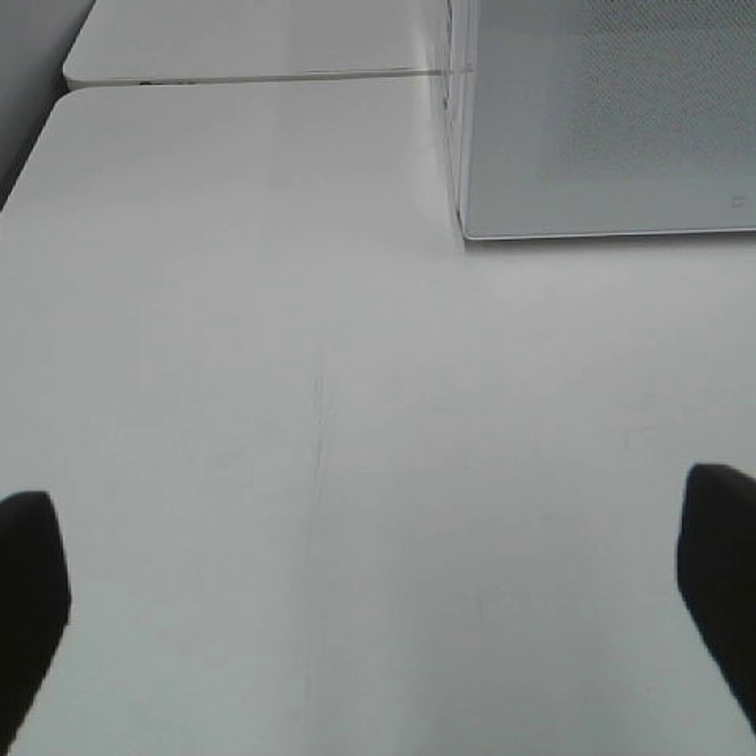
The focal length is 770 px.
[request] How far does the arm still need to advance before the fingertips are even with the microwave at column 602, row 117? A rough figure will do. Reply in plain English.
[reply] Depth-wise, along the approach, the microwave at column 602, row 117 lies in front of the fingers by 37cm.
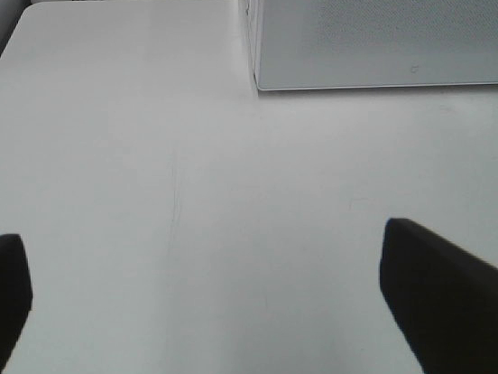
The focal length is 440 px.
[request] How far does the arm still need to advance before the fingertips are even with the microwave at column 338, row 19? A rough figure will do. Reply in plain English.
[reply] Depth-wise, along the approach, the microwave at column 338, row 19 lies in front of the fingers by 37cm.
